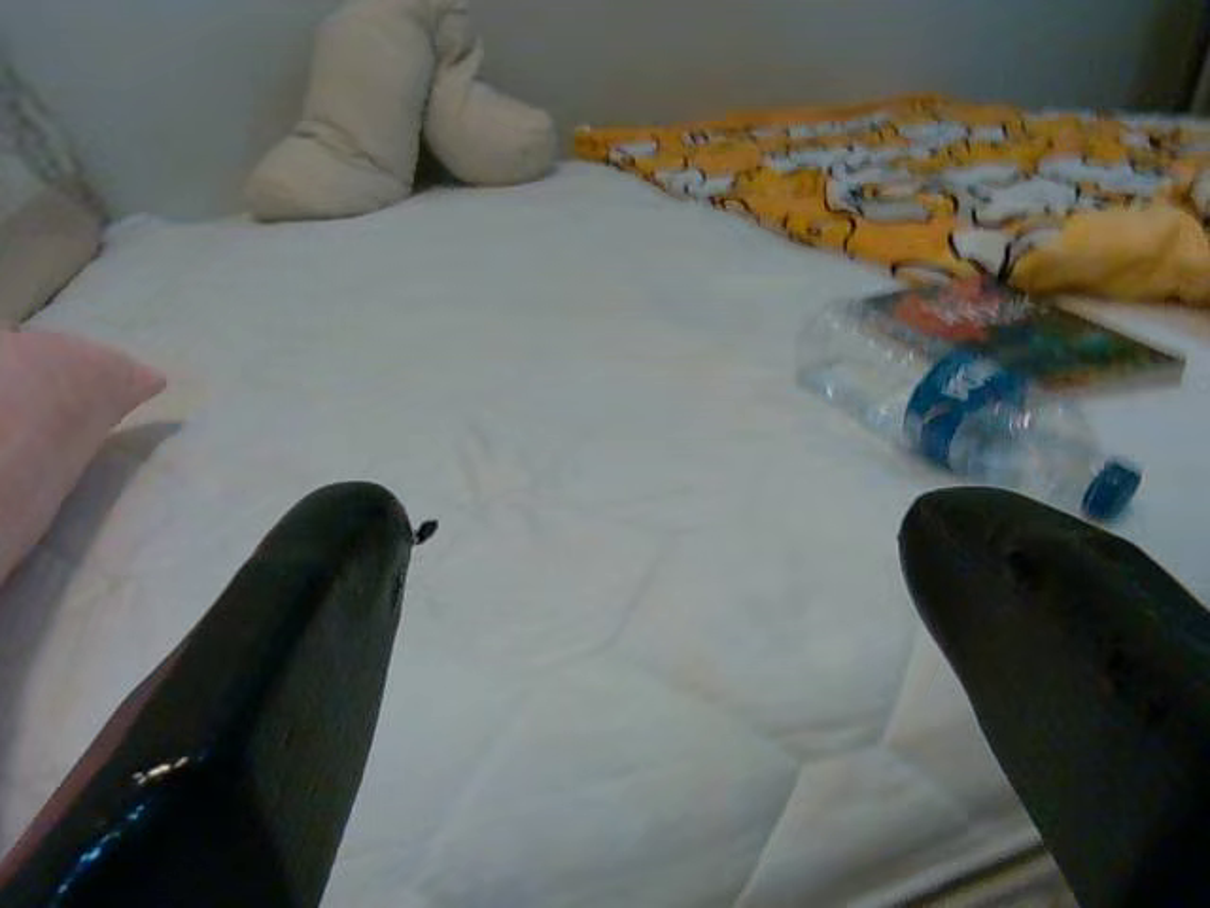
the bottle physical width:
64 mm
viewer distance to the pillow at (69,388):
432 mm
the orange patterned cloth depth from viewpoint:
900 mm
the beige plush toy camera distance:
1109 mm
